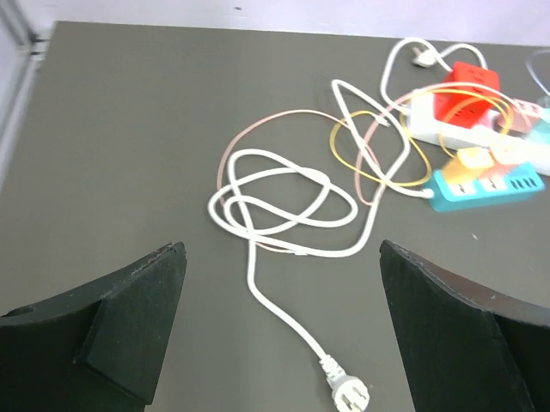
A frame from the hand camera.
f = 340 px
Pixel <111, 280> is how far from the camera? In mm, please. About 99 millimeters
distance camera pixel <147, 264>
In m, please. About 0.114 meters
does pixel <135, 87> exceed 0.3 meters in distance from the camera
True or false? True
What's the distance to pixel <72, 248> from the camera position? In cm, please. About 37.2 centimeters
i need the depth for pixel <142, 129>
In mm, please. About 458 millimeters
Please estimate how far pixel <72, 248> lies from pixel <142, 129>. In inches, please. About 7.1 inches
